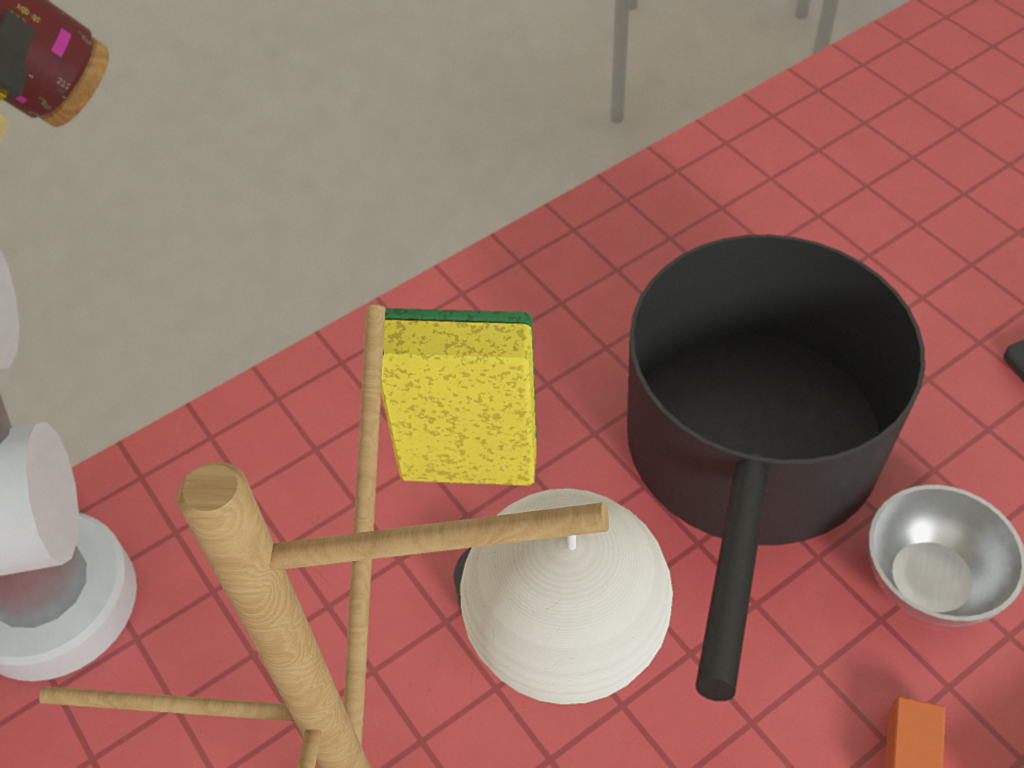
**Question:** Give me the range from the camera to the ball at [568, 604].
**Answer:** 28 centimetres.

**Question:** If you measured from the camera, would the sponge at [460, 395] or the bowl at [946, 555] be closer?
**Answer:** The sponge.

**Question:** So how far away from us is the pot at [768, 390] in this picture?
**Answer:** 90 centimetres.

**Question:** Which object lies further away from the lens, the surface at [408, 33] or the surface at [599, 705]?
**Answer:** The surface at [408, 33].

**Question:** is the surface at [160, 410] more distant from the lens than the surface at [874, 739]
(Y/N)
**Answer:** Y.

